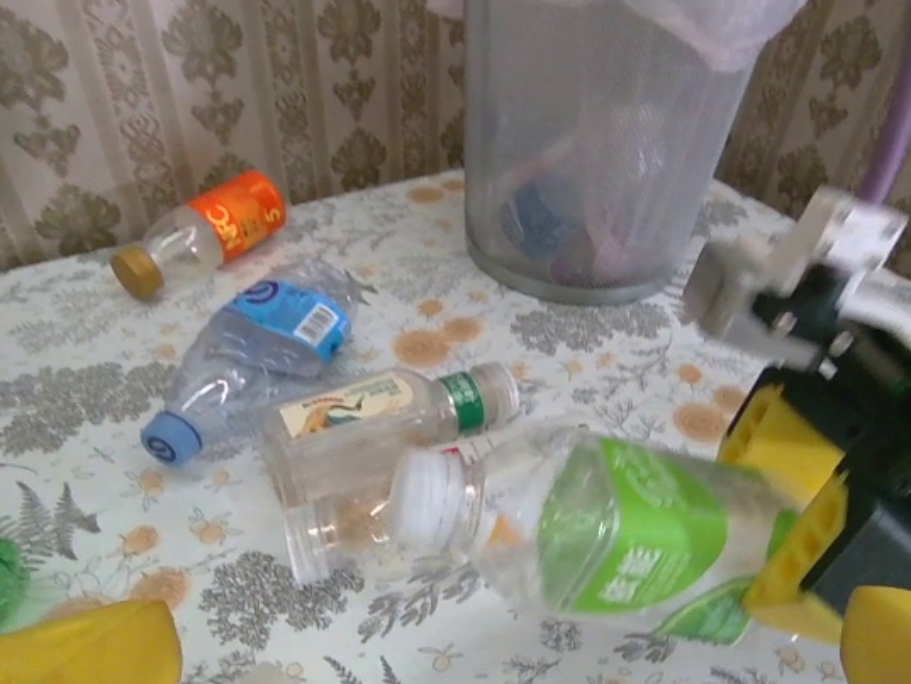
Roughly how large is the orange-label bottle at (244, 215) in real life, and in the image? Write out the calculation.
Real span ≈ 5.5 cm
Edges: (225, 183), (259, 240)
Span in pixels = √((259 − 225)² + (240 − 183)²) = 66 px
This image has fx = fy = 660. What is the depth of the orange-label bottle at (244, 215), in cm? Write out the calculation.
Depth = focal length × real span ÷ span in pixels = 660 × 5.5 ÷ 66 = 55.0 cm
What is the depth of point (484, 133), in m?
0.529
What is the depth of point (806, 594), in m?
0.206
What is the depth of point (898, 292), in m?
0.639
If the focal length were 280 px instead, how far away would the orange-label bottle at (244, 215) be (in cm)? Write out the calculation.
Depth = focal length × real span ÷ span in pixels = 280 × 5.5 ÷ 66 = 23.3 cm
